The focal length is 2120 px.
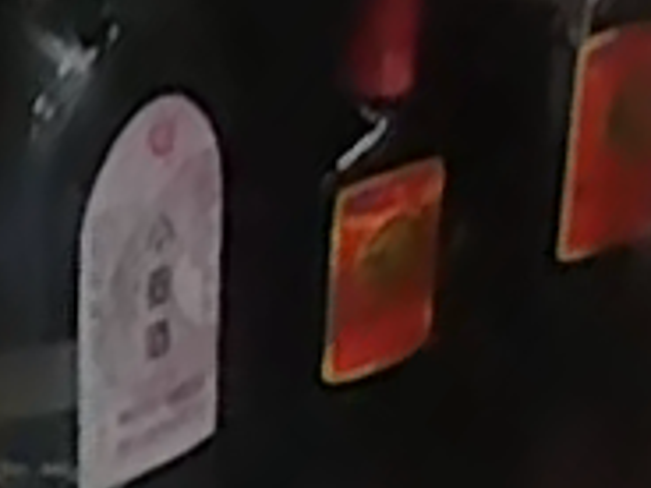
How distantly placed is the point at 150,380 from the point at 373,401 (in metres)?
0.140

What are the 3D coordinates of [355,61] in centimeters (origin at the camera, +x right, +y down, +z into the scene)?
(0.9, -5.7, 66.7)

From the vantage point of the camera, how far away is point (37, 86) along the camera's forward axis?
22.99 inches

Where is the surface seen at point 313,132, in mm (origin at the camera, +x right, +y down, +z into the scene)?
(-4, -35, 667)

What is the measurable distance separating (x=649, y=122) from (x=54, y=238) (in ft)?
0.757

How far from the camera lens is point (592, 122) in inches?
29.06

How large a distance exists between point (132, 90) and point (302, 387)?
0.463 feet

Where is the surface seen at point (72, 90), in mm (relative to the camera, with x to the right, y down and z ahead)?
(-71, -43, 594)

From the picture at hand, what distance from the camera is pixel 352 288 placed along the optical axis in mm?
693

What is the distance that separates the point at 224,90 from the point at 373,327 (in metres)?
0.116

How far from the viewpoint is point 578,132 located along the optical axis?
741 mm

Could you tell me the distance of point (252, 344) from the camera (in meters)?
0.683

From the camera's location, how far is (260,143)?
25.87 inches

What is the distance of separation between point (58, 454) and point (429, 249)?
0.560ft

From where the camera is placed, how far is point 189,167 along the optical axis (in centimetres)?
58.9

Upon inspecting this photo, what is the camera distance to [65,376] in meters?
0.593

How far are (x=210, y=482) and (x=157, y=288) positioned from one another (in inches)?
3.82

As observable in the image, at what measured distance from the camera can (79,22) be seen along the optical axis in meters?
0.584
